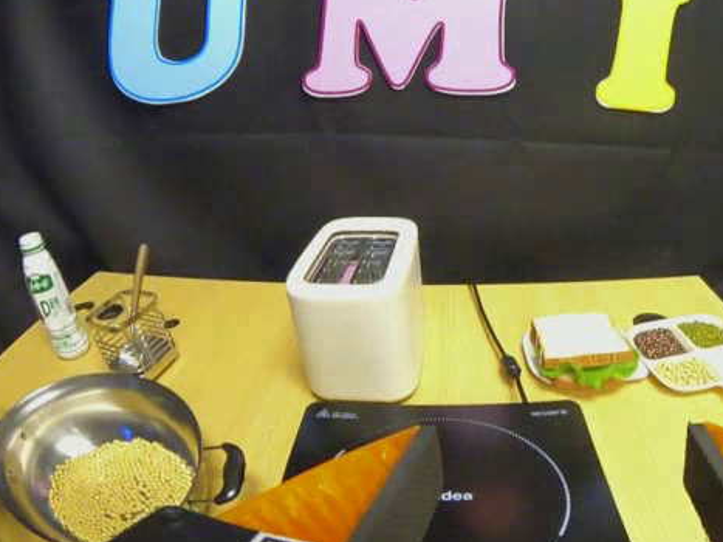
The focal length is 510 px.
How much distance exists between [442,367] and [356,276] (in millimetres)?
191

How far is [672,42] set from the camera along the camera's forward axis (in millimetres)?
730

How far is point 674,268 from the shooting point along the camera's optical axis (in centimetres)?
94.1

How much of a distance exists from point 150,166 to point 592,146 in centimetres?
89.5

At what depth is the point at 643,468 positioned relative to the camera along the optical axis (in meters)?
0.395

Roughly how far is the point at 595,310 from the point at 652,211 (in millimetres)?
375

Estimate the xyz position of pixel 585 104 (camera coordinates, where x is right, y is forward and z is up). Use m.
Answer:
(0.402, 0.807, 0.354)

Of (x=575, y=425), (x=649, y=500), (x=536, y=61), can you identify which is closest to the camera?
(x=649, y=500)

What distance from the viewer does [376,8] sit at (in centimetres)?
77.0

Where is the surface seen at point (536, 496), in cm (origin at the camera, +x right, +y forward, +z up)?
(12.2, 35.5, -21.4)

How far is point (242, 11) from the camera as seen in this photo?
804 millimetres

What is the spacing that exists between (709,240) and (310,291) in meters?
0.909

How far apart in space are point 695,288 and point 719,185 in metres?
0.357

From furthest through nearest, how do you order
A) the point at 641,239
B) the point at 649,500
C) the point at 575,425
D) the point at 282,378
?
1. the point at 641,239
2. the point at 282,378
3. the point at 575,425
4. the point at 649,500

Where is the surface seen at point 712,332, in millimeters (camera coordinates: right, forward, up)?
(458, 543, -108)

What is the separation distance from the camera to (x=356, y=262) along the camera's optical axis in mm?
573

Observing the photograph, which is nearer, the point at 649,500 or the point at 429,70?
the point at 649,500

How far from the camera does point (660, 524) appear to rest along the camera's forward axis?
1.068ft

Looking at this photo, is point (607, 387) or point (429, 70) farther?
point (429, 70)

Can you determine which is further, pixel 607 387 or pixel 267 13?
pixel 267 13

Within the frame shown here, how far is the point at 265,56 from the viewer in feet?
2.747

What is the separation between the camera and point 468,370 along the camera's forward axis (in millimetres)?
615

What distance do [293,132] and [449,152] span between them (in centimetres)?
29.7
